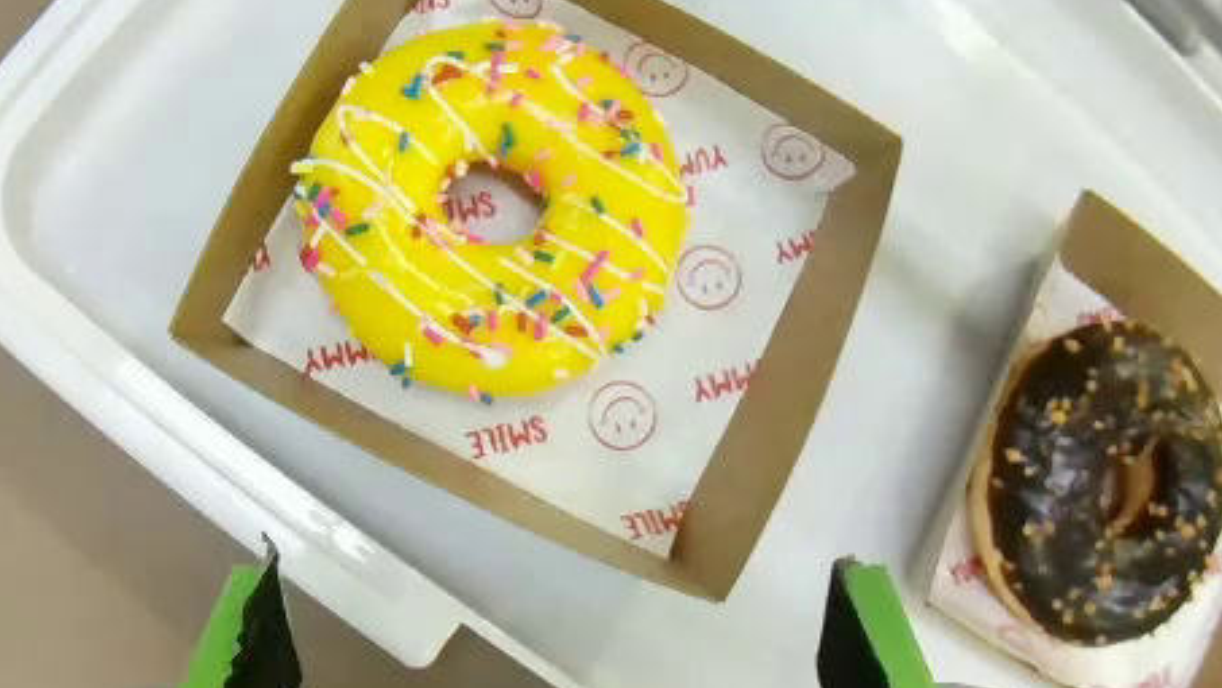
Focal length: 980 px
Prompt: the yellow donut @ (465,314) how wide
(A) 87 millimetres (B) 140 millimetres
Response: A

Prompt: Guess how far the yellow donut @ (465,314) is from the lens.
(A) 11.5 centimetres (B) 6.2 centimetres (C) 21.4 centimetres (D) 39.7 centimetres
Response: C

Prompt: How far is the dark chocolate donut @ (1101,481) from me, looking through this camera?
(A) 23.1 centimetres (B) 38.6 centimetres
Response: A

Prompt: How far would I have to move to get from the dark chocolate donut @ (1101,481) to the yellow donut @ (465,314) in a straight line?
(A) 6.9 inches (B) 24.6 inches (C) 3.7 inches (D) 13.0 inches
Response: A

